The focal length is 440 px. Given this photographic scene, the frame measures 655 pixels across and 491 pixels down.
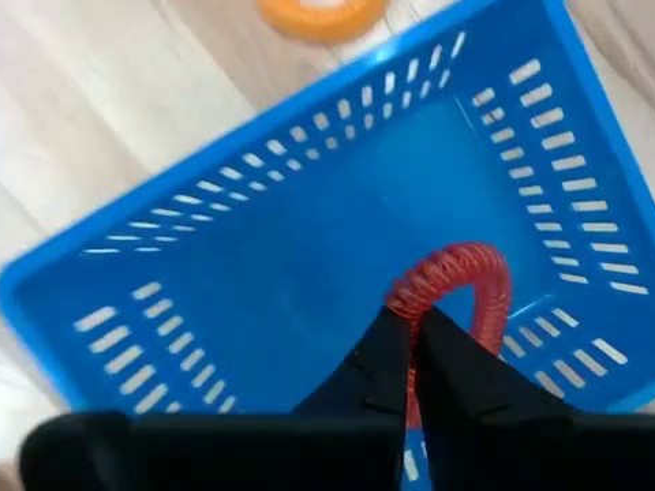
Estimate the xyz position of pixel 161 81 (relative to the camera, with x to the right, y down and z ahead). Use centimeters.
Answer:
(-5.8, -5.8, 16.1)

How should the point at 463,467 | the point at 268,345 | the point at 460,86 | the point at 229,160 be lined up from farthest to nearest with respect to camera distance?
the point at 268,345, the point at 460,86, the point at 229,160, the point at 463,467

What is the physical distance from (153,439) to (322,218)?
12.9 cm

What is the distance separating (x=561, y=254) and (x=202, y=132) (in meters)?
0.133

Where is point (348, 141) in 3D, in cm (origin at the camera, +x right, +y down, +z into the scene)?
(0.8, -3.7, 15.6)

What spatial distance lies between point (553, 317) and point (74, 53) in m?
0.195

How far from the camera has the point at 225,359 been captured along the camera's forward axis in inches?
6.67

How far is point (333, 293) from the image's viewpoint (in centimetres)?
16.5

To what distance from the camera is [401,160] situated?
15.8 cm

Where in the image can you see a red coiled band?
(455,295)

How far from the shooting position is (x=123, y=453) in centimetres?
3.7

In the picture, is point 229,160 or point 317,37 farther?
point 317,37

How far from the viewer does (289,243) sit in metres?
0.163

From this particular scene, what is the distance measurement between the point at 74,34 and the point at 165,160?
0.168 ft

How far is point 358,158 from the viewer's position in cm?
15.8

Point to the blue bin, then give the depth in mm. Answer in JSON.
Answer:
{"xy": [270, 259], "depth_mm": 164}

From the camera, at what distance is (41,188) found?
0.550 ft

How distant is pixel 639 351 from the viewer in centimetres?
12.1

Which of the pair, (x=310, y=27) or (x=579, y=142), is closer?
(x=579, y=142)
